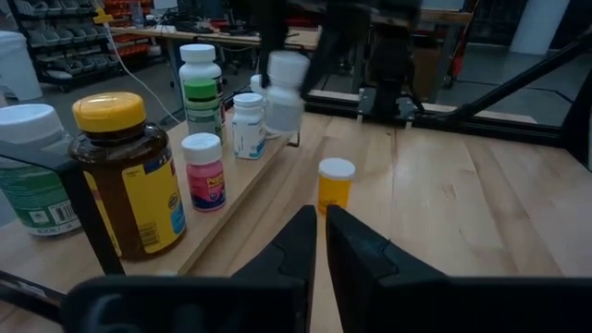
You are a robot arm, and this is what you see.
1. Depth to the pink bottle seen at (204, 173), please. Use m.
The depth is 0.30 m.
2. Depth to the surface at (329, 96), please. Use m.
The depth is 0.79 m.
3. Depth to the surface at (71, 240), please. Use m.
The depth is 0.28 m.
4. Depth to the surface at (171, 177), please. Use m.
The depth is 0.26 m.
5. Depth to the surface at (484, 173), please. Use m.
The depth is 0.51 m.
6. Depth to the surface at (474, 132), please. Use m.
The depth is 0.64 m.
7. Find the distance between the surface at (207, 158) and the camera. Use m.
The camera is 0.29 m from the surface at (207, 158).
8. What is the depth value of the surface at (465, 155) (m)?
Around 0.56 m.
